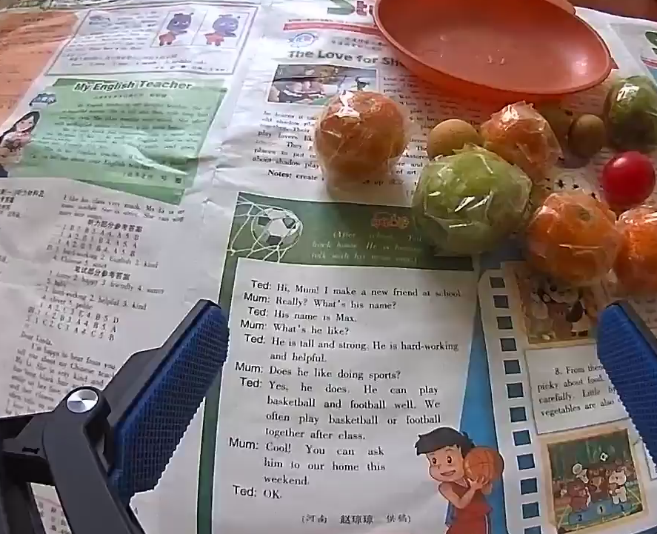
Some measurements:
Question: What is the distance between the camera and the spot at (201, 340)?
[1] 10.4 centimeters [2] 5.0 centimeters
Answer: 1

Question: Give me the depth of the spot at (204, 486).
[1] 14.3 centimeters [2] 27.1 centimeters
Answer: 1

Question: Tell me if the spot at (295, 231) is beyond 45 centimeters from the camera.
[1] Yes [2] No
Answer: 2

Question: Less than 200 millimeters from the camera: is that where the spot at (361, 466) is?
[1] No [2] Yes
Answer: 2

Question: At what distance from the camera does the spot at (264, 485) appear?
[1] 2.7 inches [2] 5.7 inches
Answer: 2

